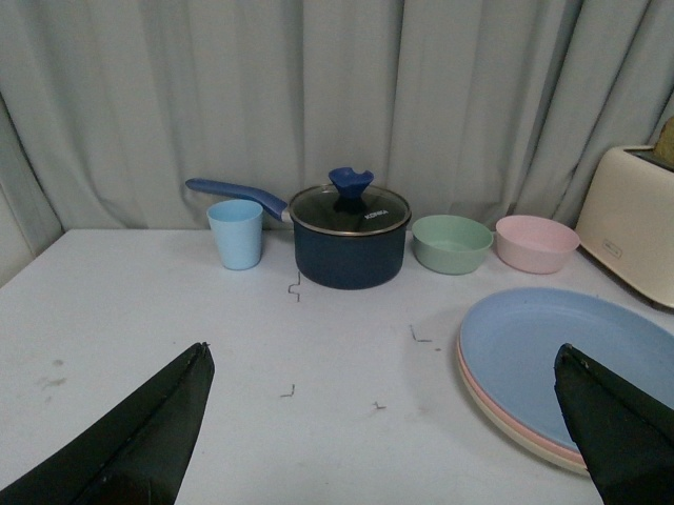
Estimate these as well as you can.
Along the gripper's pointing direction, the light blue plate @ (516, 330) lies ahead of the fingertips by 29.7 cm.
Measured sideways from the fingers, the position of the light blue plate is 19.8 cm right.
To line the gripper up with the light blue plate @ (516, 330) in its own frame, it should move 19.8 cm right and 24.3 cm down.
